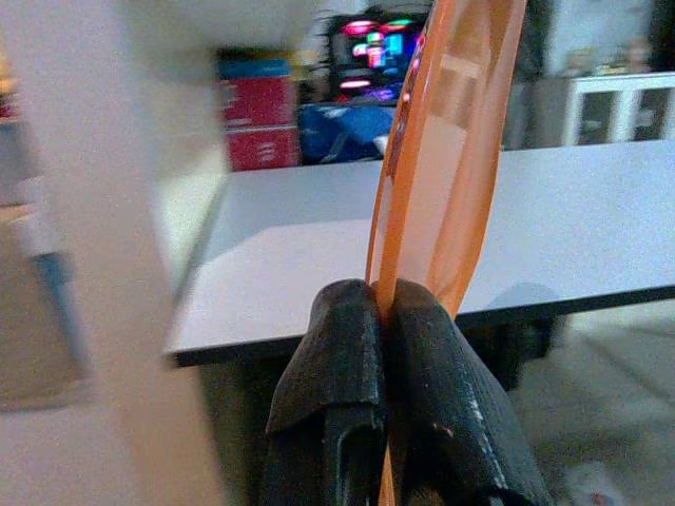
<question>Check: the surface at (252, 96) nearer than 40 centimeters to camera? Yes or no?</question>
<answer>No.</answer>
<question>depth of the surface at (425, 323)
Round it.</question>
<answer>Somewhere near 7 centimeters.</answer>
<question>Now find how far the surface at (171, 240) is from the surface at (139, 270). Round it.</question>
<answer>I get 4 centimeters.</answer>
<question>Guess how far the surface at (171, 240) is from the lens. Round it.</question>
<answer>About 39 centimeters from the camera.</answer>
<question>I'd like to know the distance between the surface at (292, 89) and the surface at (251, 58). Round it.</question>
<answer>Roughly 13 centimeters.</answer>
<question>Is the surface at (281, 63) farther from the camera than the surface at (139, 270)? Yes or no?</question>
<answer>Yes.</answer>
